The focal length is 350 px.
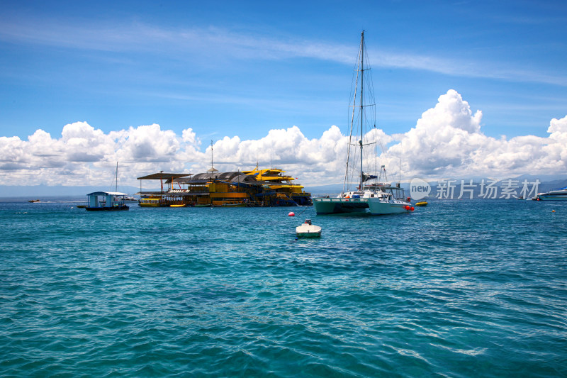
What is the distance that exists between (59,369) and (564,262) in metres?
23.2

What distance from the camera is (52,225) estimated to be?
48.1 m

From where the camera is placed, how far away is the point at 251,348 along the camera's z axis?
28.5ft

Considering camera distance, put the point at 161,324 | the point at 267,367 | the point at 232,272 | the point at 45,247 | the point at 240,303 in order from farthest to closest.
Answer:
1. the point at 45,247
2. the point at 232,272
3. the point at 240,303
4. the point at 161,324
5. the point at 267,367

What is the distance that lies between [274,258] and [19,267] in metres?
14.2

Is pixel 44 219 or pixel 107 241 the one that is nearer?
pixel 107 241

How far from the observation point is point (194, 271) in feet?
58.1

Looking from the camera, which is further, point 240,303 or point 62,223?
point 62,223

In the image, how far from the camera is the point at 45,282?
1573 centimetres

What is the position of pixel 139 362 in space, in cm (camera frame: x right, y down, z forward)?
(-335, 403, 809)

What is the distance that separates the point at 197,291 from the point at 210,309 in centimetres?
250

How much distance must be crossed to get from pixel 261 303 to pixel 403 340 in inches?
199

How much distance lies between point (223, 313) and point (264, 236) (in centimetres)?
2208

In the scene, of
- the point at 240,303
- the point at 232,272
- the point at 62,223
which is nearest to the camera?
the point at 240,303

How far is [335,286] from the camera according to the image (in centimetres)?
1457

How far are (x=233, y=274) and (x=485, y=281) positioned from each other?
11.3 meters

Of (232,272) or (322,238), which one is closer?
(232,272)

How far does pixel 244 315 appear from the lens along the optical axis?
433 inches

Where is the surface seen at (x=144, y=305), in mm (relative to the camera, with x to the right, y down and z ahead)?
(-4878, 4071, 12195)

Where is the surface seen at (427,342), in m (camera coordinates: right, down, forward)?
(3.68, 3.94, 8.92)

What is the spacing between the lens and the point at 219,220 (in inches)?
2119

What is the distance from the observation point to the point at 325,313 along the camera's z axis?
37.1 feet

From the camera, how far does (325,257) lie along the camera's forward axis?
21188 millimetres
